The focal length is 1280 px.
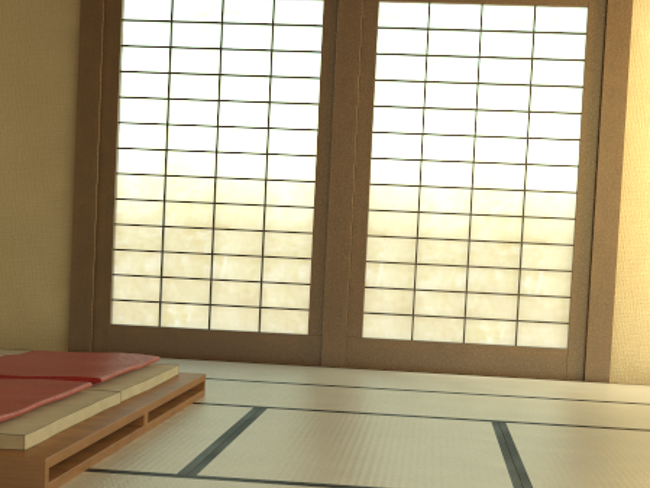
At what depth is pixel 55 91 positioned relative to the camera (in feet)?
25.1

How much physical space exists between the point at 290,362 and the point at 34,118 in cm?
211

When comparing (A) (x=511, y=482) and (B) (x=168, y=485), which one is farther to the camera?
(A) (x=511, y=482)

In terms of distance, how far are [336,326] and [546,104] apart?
68.8 inches

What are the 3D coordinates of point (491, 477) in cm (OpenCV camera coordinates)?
(52, 73, 399)

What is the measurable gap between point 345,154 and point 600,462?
11.2 ft

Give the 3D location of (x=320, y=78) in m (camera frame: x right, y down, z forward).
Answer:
(-0.03, -0.95, 7.52)

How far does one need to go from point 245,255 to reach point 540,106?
1.91m

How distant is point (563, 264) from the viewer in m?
7.42

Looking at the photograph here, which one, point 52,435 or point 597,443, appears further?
point 597,443

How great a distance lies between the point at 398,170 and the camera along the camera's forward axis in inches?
295

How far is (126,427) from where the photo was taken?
175 inches

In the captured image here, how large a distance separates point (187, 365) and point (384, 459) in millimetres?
3035

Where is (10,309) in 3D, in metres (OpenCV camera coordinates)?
(-1.89, 0.39, 7.68)

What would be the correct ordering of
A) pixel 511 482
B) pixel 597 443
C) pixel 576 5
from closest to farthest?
1. pixel 511 482
2. pixel 597 443
3. pixel 576 5

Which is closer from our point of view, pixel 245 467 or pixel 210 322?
pixel 245 467

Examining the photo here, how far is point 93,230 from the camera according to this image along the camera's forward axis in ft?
24.9

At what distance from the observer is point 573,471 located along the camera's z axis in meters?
4.18

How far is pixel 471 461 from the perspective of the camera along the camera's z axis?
4.28 meters

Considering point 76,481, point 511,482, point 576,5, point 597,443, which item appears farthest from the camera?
point 576,5

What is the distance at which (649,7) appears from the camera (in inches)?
290

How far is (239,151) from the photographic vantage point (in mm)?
7581

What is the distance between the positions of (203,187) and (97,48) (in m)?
1.02
